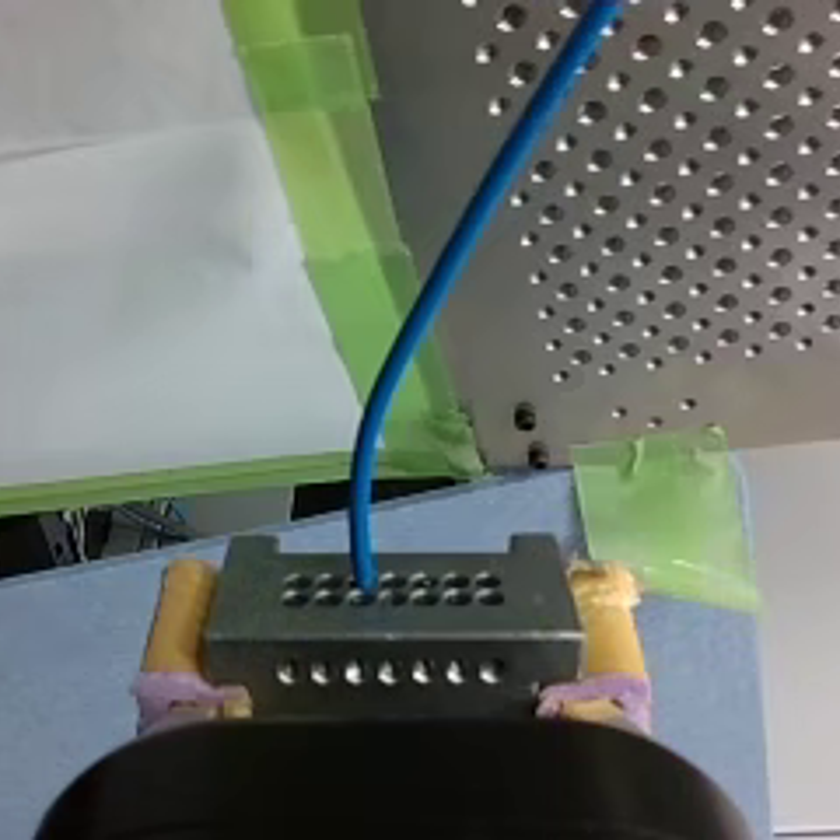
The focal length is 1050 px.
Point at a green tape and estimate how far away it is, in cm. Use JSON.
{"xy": [652, 481], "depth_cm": 50.4}
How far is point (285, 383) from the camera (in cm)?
47.3
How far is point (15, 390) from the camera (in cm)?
50.3
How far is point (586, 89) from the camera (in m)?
0.345
